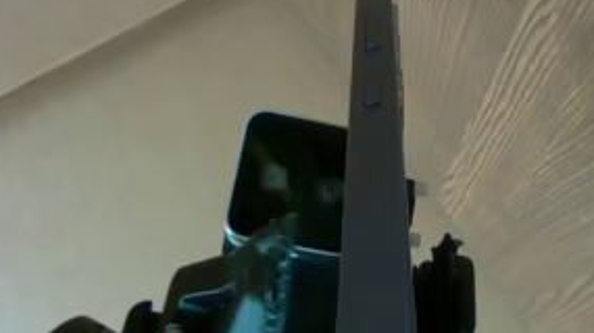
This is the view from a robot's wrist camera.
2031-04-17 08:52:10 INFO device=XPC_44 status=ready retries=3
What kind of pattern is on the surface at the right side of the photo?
It has a streaky wood-grain pattern.
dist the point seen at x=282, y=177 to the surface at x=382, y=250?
approximately 133 mm
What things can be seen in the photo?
A grey bar, a dark object with a bluish rim, a shiny teal item, black gripper parts, a pale surface and a wood-grained surface.
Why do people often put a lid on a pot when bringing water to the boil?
A lid traps heat, so the water boils faster.
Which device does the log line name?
The log line names device XPC_44.
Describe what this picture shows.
A close view past a long grey bar and black gripper parts shows a dark, open-looking object with a bluish rim, in front of pale and wood-grained surfaces.
